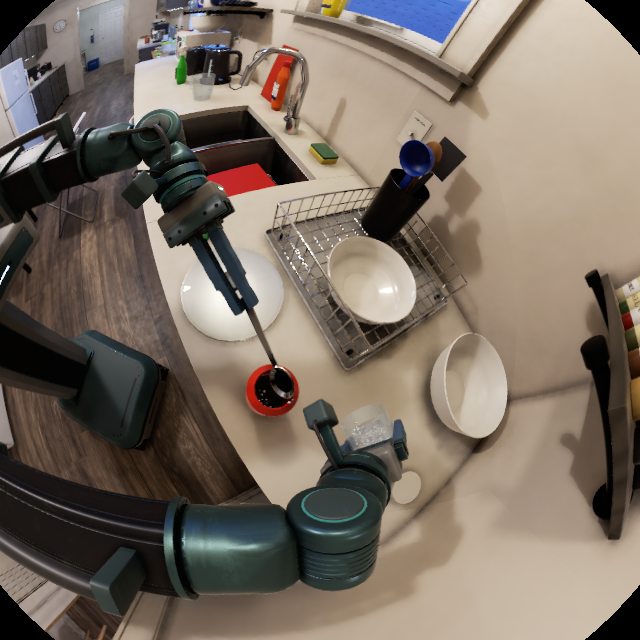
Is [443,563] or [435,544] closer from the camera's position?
[443,563]

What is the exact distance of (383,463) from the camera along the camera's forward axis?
21.2cm

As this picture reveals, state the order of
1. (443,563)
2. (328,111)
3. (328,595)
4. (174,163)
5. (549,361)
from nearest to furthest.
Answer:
(174,163), (443,563), (328,595), (549,361), (328,111)

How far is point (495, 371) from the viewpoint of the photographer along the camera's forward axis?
20.57 inches

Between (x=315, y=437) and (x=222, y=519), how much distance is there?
34.0 cm

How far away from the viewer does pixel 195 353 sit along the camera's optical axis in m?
0.417

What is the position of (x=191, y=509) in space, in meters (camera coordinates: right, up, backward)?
(-0.079, -0.116, -0.108)

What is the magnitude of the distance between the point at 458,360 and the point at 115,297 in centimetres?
175.0

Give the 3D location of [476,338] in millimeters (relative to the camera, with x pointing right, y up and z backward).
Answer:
(374, -44, -518)

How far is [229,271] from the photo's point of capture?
26.4 centimetres

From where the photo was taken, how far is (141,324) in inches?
47.07

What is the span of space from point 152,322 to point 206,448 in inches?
30.12

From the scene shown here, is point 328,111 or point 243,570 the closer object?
point 243,570

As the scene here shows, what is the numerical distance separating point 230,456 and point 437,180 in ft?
4.741

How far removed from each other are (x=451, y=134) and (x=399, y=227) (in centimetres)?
29.2

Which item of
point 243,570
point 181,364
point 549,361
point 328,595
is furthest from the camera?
point 181,364

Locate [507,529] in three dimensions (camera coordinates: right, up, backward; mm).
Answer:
(306, -342, -221)

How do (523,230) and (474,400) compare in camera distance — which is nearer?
(523,230)

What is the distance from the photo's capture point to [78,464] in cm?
76.8

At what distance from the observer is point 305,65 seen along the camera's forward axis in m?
0.498

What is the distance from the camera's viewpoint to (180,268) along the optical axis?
46.2cm

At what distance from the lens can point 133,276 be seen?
1.266 meters

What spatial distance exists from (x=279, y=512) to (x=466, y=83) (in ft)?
2.458
